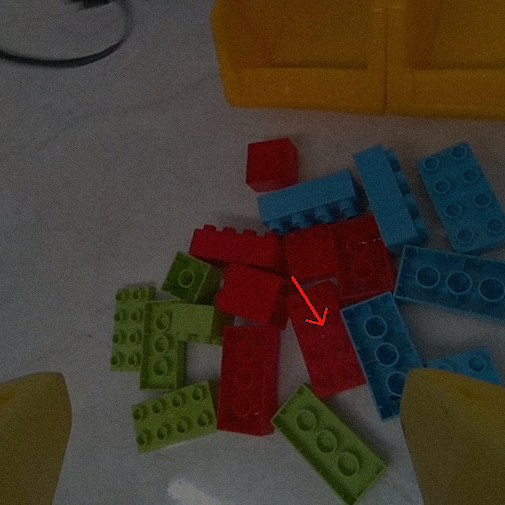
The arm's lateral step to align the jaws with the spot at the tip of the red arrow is 6 cm to the right.
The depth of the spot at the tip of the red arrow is 29 cm.
